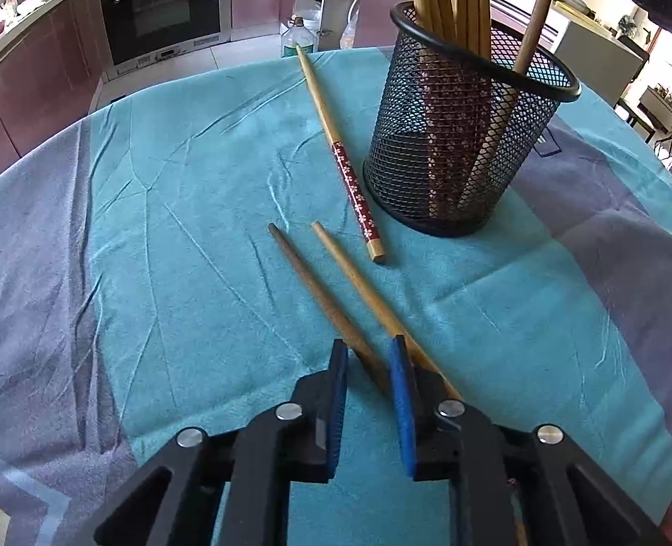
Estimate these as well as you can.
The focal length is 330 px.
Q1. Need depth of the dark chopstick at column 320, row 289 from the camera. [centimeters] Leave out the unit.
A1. 14.2

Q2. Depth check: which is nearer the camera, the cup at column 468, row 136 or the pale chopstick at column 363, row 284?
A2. cup

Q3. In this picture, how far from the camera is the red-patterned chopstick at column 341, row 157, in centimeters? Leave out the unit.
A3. 17.6

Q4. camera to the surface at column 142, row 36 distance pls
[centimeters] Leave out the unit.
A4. 139.5

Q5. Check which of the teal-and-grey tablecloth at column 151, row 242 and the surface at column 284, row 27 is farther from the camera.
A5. surface at column 284, row 27

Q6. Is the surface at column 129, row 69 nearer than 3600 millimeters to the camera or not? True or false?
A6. True

